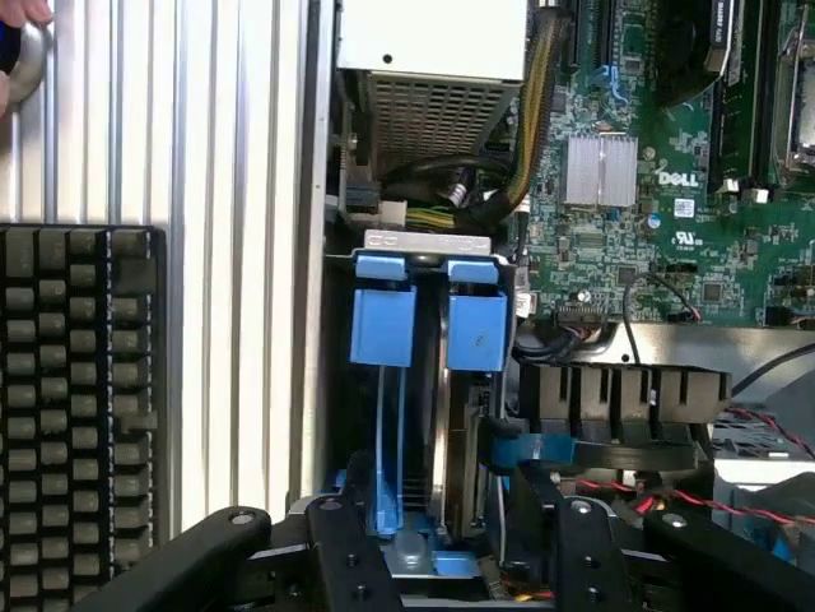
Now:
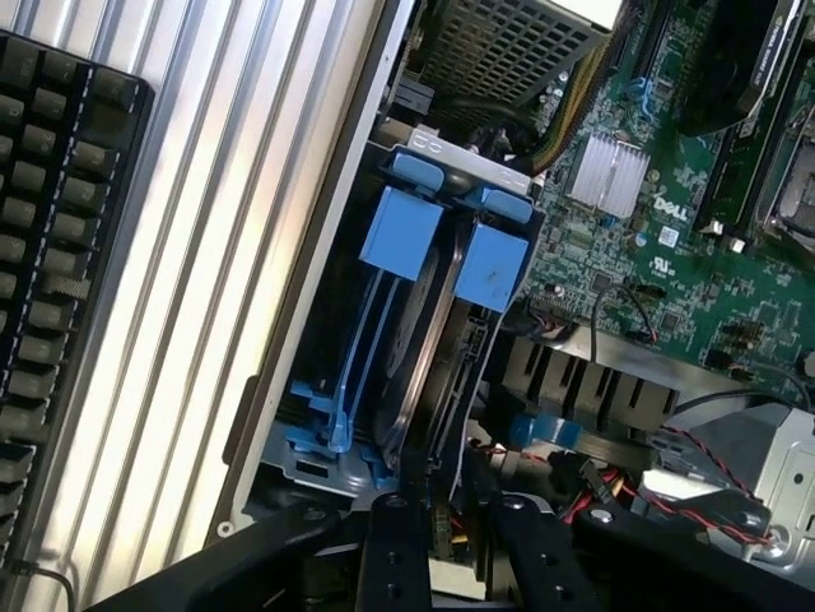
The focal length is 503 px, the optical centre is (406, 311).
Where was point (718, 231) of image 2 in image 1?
[734, 188]
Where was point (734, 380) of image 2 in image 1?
[806, 331]
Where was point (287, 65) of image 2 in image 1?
[269, 168]
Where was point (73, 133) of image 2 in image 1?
[108, 290]
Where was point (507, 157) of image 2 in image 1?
[486, 195]
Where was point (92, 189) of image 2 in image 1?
[134, 335]
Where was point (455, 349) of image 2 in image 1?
[466, 417]
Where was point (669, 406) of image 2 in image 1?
[723, 390]
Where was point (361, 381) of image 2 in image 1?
[398, 459]
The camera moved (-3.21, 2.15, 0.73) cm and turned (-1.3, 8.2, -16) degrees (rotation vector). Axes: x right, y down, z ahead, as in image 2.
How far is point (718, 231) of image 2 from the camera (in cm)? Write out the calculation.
Same point in image 1: (734, 188)
Lens distortion: small
Without the rotation = (734, 188) rotated by (1.3, -8.2, 16) degrees = (662, 265)
Shift in x = 662 - 718 = -56 px
Pixels from centre = 662 - 406 = 256 px
Depth = (focal length × move right - pixels from centre × move ahead) / shift = (503 × (-3.21) - 256 × 0.73) / (-56) = (-1614.63 - 186.88) / (-56) = -1801.51 / (-56) = 32.2 cm
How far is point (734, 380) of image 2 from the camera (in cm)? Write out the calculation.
Same point in image 1: (806, 331)
Lens distortion: small
Without the rotation = (806, 331) rotated by (1.3, -8.2, 16) degrees = (683, 408)
Shift in x = 683 - 734 = -51 px
Pixels from centre = 683 - 406 = 277 px
Depth = (focal length × move right - pixels from centre × move ahead) / shift = (503 × (-3.21) - 277 × 0.73) / (-51) = (-1614.63 - 202.21) / (-51) = -1816.84 / (-51) = 35.6 cm
